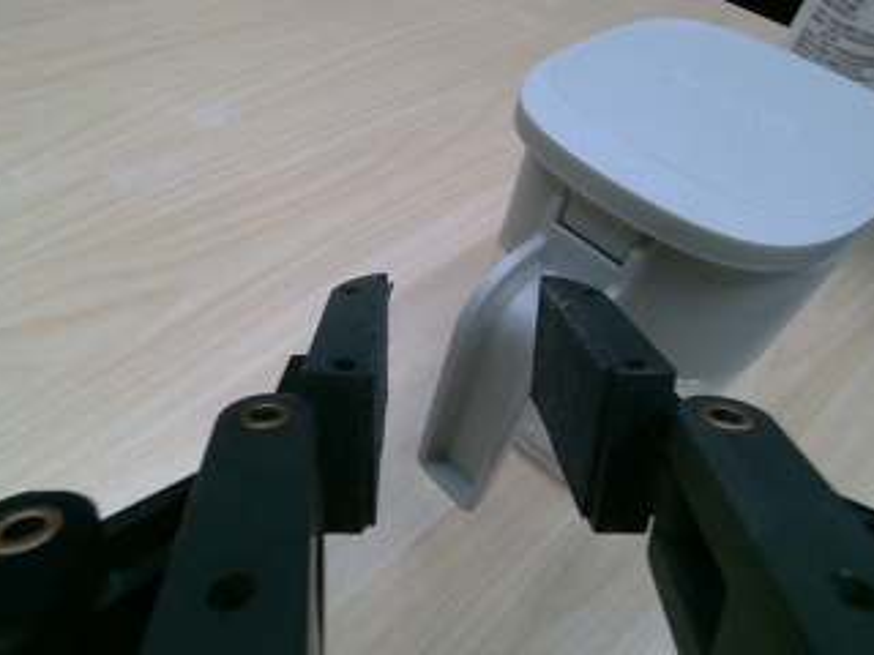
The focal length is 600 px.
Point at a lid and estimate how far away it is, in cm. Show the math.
Location: (725, 143)
Opposite edges: (543, 61), (872, 215)
Apparent span = √((872 - 543)² + (215 - 61)²) = 363 px
True span ≈ 7.1 cm
Distance from the camera = focal length × true span / apparent span = 600 × 7.1 / 363 = 11.7 cm
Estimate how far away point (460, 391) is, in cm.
14.1
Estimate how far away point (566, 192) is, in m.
0.12
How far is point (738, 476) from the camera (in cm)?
6.4
